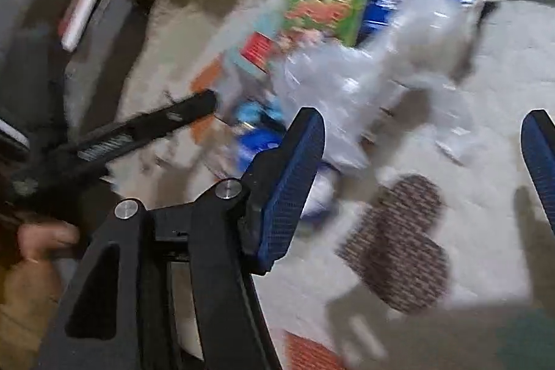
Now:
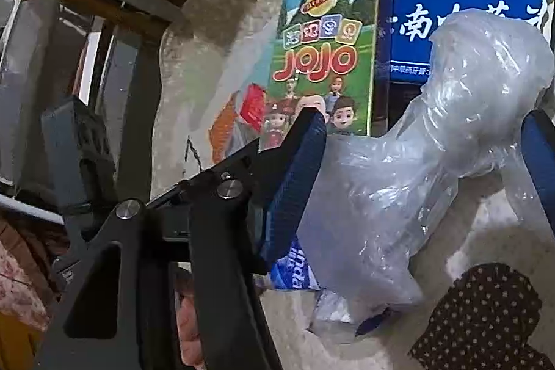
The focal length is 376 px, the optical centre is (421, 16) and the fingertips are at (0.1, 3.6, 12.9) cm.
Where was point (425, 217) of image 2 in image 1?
[373, 107]
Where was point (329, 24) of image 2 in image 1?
out of view
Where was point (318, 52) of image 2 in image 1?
[322, 4]
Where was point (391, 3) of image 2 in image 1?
out of view
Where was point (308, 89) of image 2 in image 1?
[310, 25]
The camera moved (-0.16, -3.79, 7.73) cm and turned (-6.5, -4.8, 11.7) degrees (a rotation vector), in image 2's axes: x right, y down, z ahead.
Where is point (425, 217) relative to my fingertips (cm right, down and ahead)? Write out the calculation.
Same point in image 1: (373, 107)
Lens distortion: too large to triangulate
Depth ≈ 11.1 cm
Right of the camera ≈ 0.1 cm
Down from the camera ≈ 6.6 cm
From the fingertips = (right, down, depth) − fingertips = (0.1, 6.6, 11.1) − (0.1, 3.6, 12.9) = (0.0, 3.0, -1.8) cm
Is that point where the fingertips would close? no
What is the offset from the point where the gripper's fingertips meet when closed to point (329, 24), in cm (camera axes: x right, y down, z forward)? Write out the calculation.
Same point in image 1: out of view, so can't triangulate
Depth ≈ 15.8 cm
Right of the camera = (x − centre x) × depth / focal length = (329 − 421) × 15.8 / 376 = -3.9 cm
Down from the camera = (y − centre y) × depth / focal length = (24 − 16) × 15.8 / 376 = 0.3 cm
From the fingertips = (right, down, depth) − fingertips = (-3.9, 0.3, 15.8) − (0.1, 3.6, 12.9) = (-4.0, -3.3, 2.9) cm
Is that point where the fingertips would close? no
